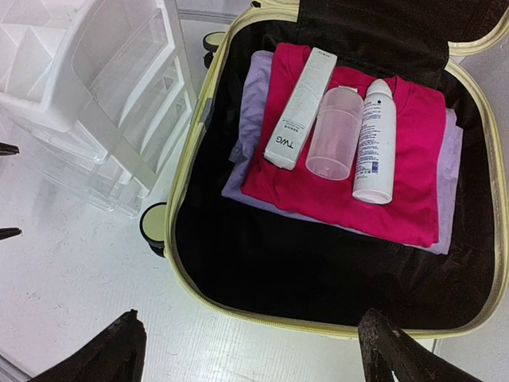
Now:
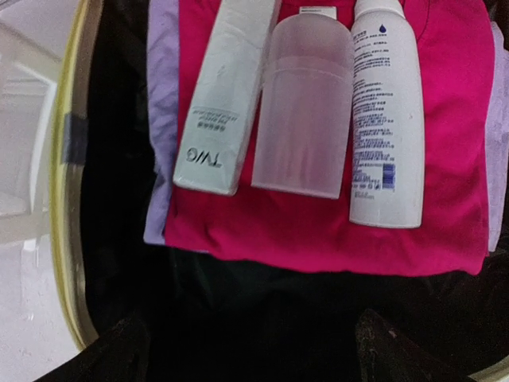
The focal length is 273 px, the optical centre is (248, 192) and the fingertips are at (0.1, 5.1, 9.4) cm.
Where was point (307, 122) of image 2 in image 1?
[339, 134]
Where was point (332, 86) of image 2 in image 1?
[352, 122]
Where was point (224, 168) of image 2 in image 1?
[294, 149]
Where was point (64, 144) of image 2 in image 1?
[204, 112]
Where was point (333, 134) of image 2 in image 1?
[350, 142]
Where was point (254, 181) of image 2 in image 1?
[308, 158]
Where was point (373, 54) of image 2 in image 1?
[372, 113]
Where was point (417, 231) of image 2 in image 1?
[390, 210]
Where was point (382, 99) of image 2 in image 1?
[375, 133]
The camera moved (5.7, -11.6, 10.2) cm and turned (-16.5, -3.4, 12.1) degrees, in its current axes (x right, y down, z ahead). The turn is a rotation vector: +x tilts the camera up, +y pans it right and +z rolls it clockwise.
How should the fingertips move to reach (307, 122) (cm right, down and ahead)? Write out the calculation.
In image 1: (339, 134)
Lens distortion: small
With the camera's turn undone = (339, 134) rotated by (16.5, 3.4, -12.1) degrees = (345, 18)
Parallax in y = 18 − 122 = -104 px
Pixels from centre = 18 − 192 = -174 px
Depth = (focal length × move down − pixels from centre × move ahead) / parallax = (273 × (-11.6) − (-174) × 10.2) / (-104) = (-3166.8 − (-1774.8)) / (-104) = -1392 / (-104) = 13.4 cm
Right of the camera ≈ 3.0 cm
Down from the camera ≈ -3.6 cm
Offset = (right, down, depth) − fingertips = (3.0, -3.6, 13.4) − (0.1, 5.1, 9.4) = (2.9, -8.7, 4.0) cm
Between the fingers? no
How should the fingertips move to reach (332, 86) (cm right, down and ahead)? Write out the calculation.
In image 1: (352, 122)
Lens distortion: too large to triangulate
Depth by eye ≈ 12.5 cm
Right of the camera ≈ 4.2 cm
Down from the camera ≈ -5.3 cm
Offset = (right, down, depth) − fingertips = (4.2, -5.3, 12.5) − (0.1, 5.1, 9.4) = (4.1, -10.4, 3.1) cm
Between the fingers? no
